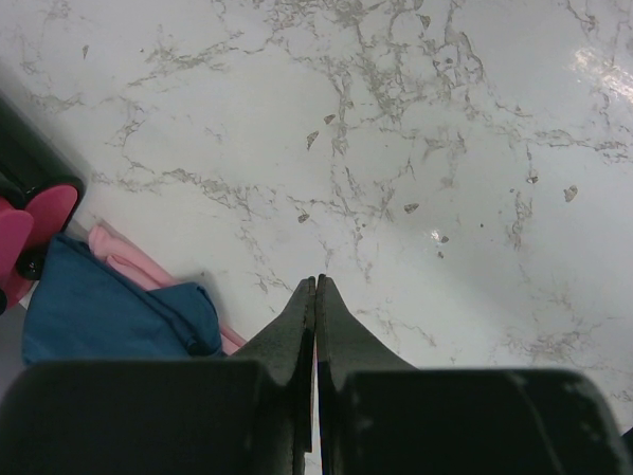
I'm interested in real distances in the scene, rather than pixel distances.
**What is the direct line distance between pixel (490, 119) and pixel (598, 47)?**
0.072 m

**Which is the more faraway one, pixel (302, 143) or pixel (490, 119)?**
pixel (302, 143)

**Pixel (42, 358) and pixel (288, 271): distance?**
0.275 m

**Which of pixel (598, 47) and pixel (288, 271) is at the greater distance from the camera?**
pixel (288, 271)

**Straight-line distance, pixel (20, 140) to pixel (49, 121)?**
0.040 m

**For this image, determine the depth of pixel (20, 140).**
0.367 m

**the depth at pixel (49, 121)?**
0.398 m

